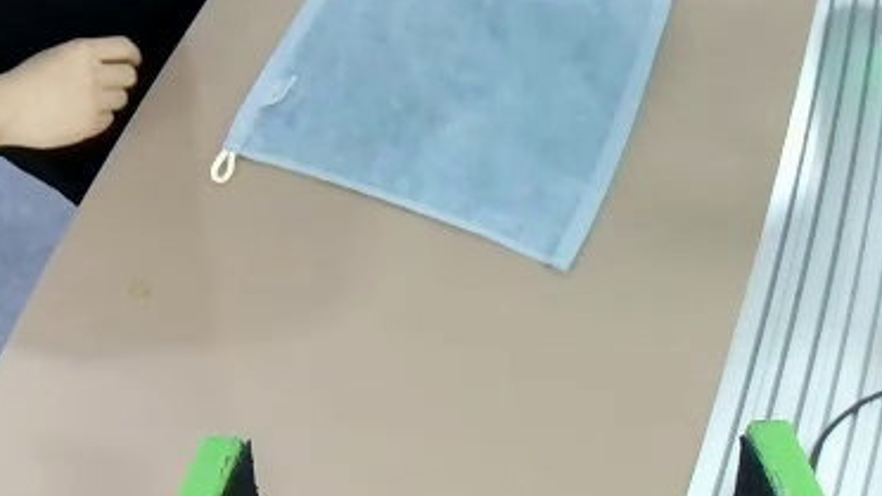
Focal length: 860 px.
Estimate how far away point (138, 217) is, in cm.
75.0
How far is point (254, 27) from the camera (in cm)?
83.6
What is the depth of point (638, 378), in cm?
69.2
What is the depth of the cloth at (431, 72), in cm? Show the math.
True size ≈ 34.7 cm
Edges: (288, 33), (629, 126)
Size in the image = √((629 - 288)² + (126 - 33)²) = 353 px
Distance = focal length × true size / size in the image = 860 × 34.7 / 353 = 84.5 cm
